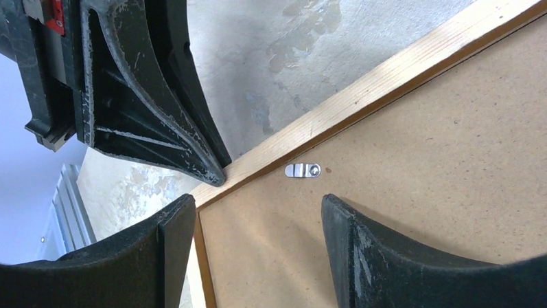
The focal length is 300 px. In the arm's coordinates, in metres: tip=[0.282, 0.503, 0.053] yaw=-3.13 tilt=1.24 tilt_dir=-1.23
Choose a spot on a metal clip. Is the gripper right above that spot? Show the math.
Metal clip: at (303, 170)
Where the gripper would land: (291, 204)
Error right in the image ≈ 0.010 m
Error up in the image ≈ 0.018 m
Image right, in the arm's axes = (cos(yaw), sin(yaw)) = (cos(-3.13), sin(-3.13)) = (-1.000, -0.012)
Image up, in the arm's axes = (-sin(yaw), cos(yaw)) = (0.012, -1.000)
Move = error right × image right + error up × image up = 0.010 × (-1.000, -0.012) + 0.018 × (0.012, -1.000) = (-0.010, -0.018) m
Target = tip + move = (0.282, 0.503) + (-0.010, -0.018) = (0.272, 0.485) m
Length of the move = √((-0.010)² + (-0.018)²) = 0.021 m
Lined up (within 0.02 m)? 0.021 ≥ 0.02, so no
